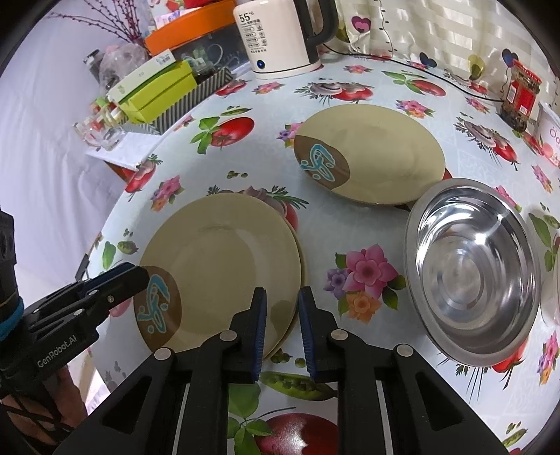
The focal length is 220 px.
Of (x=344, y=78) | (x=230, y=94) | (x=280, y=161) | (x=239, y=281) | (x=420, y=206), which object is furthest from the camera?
(x=230, y=94)

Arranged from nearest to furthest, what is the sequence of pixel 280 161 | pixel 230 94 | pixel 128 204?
1. pixel 280 161
2. pixel 128 204
3. pixel 230 94

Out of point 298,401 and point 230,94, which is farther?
point 230,94

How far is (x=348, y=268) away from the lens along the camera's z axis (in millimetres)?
149

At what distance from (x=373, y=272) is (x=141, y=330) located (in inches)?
7.36

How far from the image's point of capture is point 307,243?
0.543ft

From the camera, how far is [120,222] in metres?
0.249

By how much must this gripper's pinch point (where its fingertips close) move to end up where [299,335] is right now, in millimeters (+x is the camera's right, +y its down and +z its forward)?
(12, 30, 7)

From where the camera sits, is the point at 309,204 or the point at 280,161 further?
the point at 280,161

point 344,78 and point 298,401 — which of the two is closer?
point 298,401

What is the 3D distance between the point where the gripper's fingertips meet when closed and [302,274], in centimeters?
2.0

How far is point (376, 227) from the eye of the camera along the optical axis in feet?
0.514

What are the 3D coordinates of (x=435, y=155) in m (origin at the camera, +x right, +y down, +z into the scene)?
(0.149, -0.079, 0.154)

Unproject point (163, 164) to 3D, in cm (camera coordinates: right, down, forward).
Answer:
(-17.7, -11.2, 27.9)

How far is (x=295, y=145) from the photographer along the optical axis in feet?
0.628

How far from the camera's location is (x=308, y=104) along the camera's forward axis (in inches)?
10.10

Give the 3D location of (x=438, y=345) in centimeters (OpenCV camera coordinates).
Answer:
(8.4, 5.7, 8.0)

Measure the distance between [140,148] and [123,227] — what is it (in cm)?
21.0

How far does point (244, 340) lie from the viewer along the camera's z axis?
77 mm

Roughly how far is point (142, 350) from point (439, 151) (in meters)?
0.346

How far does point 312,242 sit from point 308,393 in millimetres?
112

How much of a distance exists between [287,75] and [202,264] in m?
0.369

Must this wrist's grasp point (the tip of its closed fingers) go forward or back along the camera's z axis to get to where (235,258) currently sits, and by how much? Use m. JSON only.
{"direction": "forward", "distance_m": 0.033}

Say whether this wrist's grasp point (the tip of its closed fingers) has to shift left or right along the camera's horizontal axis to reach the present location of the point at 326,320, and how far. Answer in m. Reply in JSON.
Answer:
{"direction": "right", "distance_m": 0.020}

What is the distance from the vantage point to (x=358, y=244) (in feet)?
0.507

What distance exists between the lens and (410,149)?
17.2 cm

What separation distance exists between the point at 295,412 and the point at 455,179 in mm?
199
